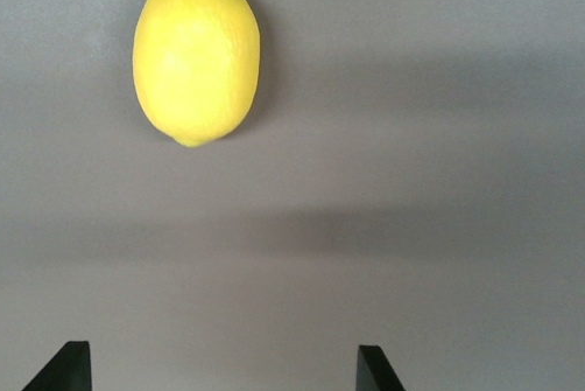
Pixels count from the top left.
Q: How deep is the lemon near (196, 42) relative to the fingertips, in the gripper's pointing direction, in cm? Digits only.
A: 4.7
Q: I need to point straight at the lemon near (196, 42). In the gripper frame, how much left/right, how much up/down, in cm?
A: 1.5 left, then 12.7 up
